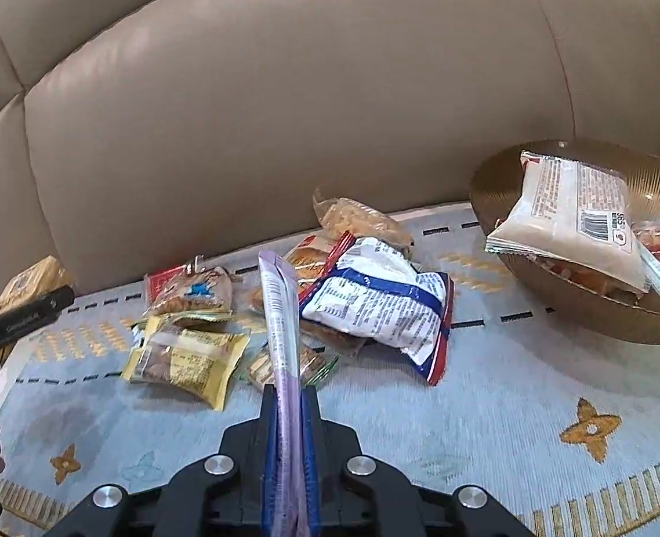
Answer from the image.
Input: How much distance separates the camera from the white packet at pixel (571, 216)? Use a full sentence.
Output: The estimated depth of the white packet at pixel (571, 216) from the camera is 0.188m.
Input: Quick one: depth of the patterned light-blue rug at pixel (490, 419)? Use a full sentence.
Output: The distance from the camera to the patterned light-blue rug at pixel (490, 419) is 0.187m.
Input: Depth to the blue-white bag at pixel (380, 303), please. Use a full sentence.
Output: The blue-white bag at pixel (380, 303) is at a depth of 0.232m.
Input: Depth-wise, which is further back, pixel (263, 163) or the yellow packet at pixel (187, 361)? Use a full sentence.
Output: For pixel (263, 163) versus the yellow packet at pixel (187, 361), the deeper object is pixel (263, 163).
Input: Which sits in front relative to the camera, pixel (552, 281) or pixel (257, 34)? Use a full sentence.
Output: Looking at pixel (552, 281) and pixel (257, 34), what sits nearer the lens is pixel (552, 281).
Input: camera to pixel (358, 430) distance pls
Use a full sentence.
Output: The picture puts pixel (358, 430) at a depth of 0.205m.
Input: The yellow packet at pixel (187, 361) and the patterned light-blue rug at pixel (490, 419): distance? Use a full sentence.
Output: The yellow packet at pixel (187, 361) and the patterned light-blue rug at pixel (490, 419) are 0.219m apart.
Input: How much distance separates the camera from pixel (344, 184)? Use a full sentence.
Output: The camera is separated from pixel (344, 184) by 0.369m.
